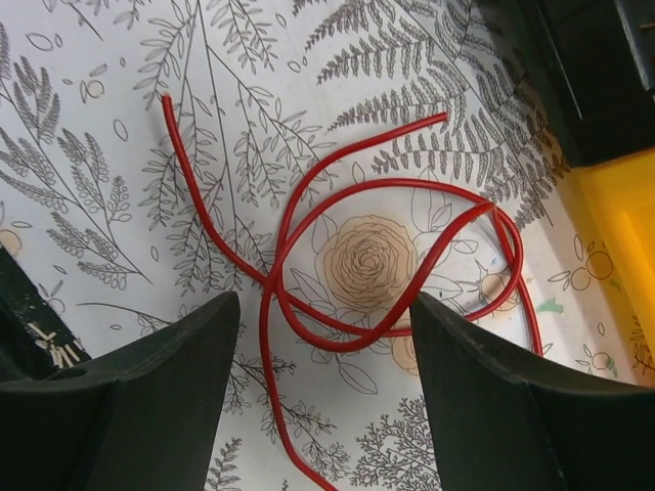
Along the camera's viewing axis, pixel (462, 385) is 3.7 in out.
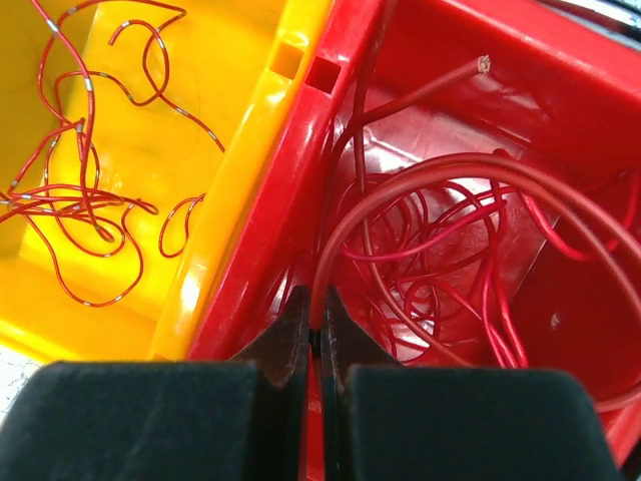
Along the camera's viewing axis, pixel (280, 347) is 3.4 in out.
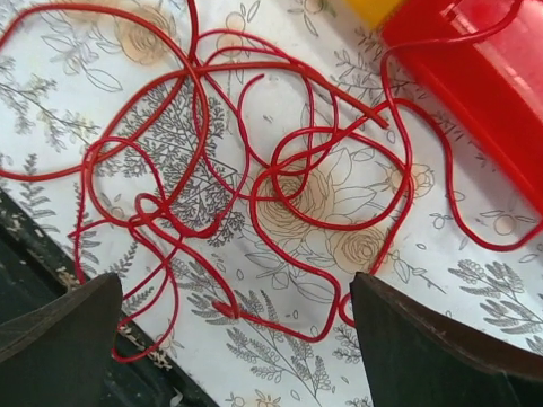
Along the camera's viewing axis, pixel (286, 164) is 8.4 in out.
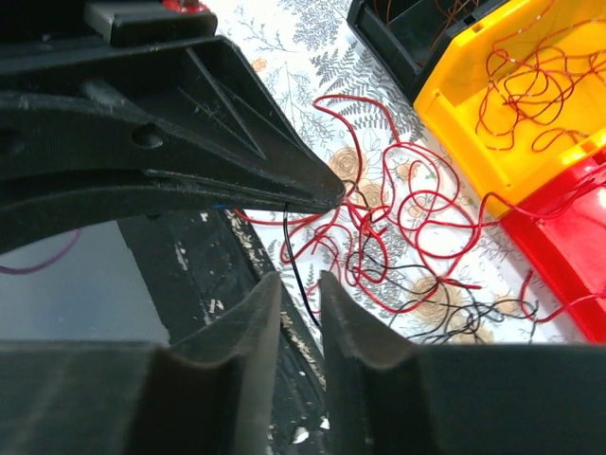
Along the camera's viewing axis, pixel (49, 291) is 18.6 in out.
